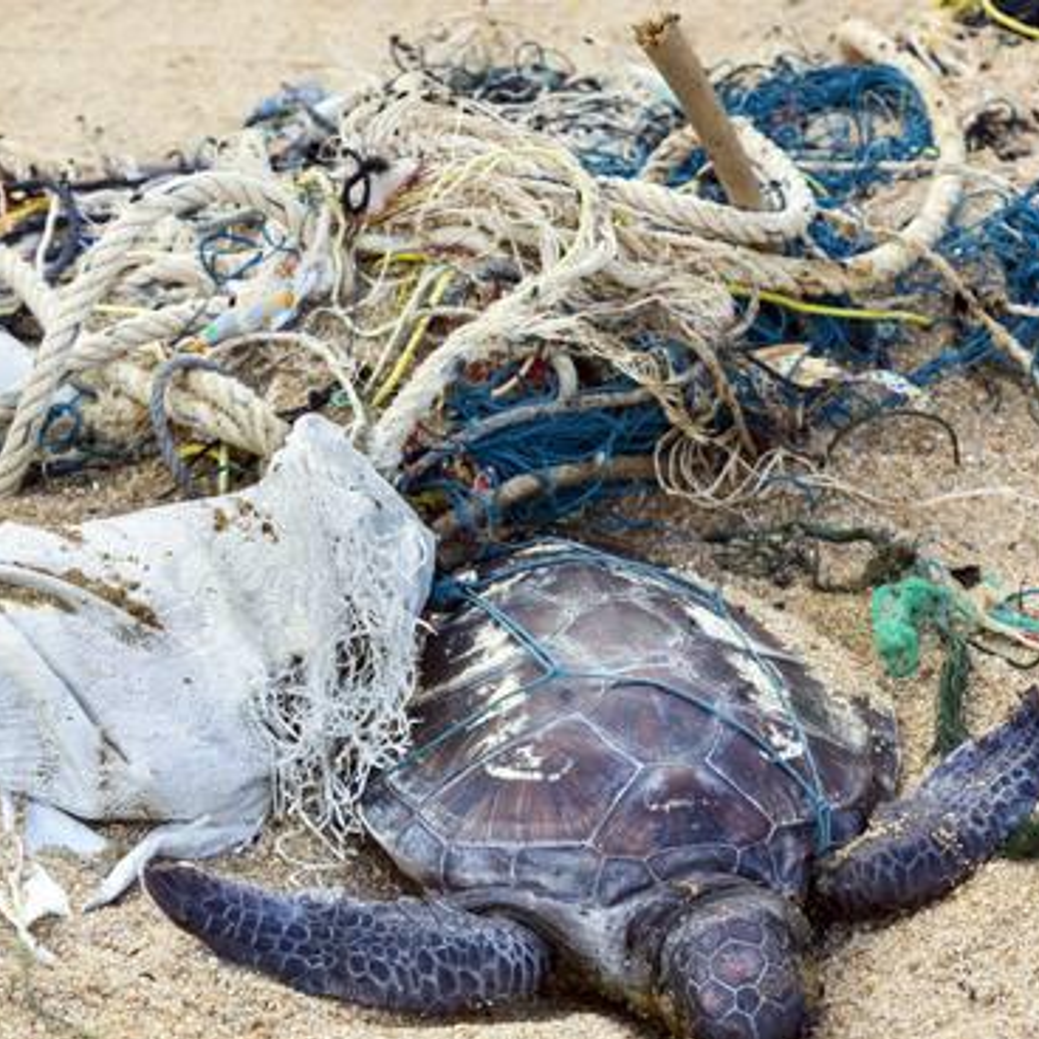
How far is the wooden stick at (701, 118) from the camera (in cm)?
325.6
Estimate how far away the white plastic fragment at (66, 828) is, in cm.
261.1
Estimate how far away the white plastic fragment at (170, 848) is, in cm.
265.4
